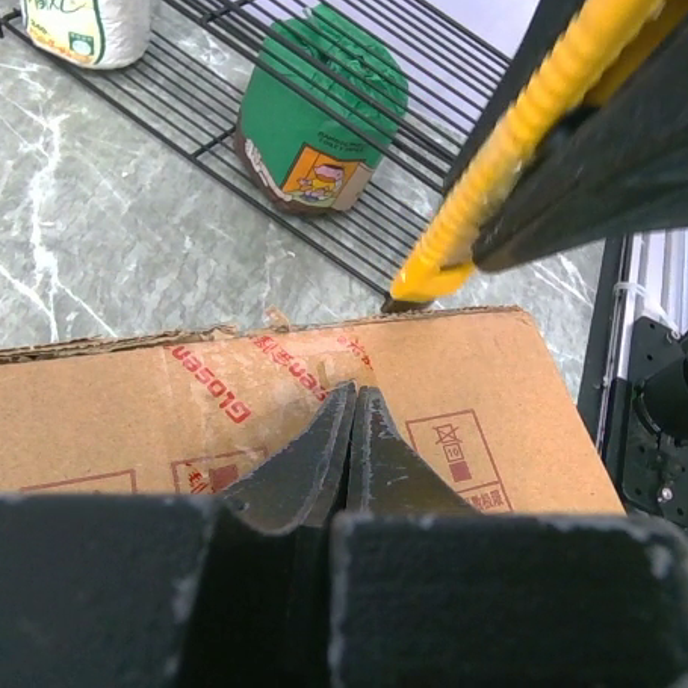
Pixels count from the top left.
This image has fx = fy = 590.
Within the frame, could more equal-width items be lined up side by side to the right of the box seen at [174, 412] than to its left?
Yes.
If you covered the left half of this photo with your hand, would most of the box seen at [174, 412] still be visible?
No.
